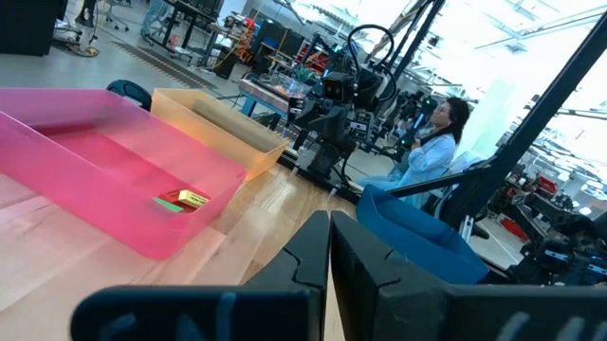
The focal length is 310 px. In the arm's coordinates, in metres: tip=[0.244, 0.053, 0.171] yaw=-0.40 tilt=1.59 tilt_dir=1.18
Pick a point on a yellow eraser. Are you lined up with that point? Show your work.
Yellow eraser: pixel (188, 198)
Going straight down, the gripper lands: below the image
Gap right in the image ≈ -0.104 m
Gap up in the image ≈ 0.293 m
Image right, in the arm's axes = (cos(yaw), sin(yaw)) = (cos(-0.40), sin(-0.40)) = (0.921, -0.389)
Image up, in the arm's axes = (-sin(yaw), cos(yaw)) = (0.389, 0.921)
Move = gap right * image right + gap up * image up = -0.104 * (0.921, -0.389) + 0.293 * (0.389, 0.921) = (0.018, 0.310) m
New position = tip + move = (0.244, 0.053) + (0.018, 0.310) = (0.262, 0.363) m
Distance to move = sqrt(0.018^2 + 0.310^2) = 0.311 m
Lined up (within 0.02 m)? 0.311 >= 0.02, so no
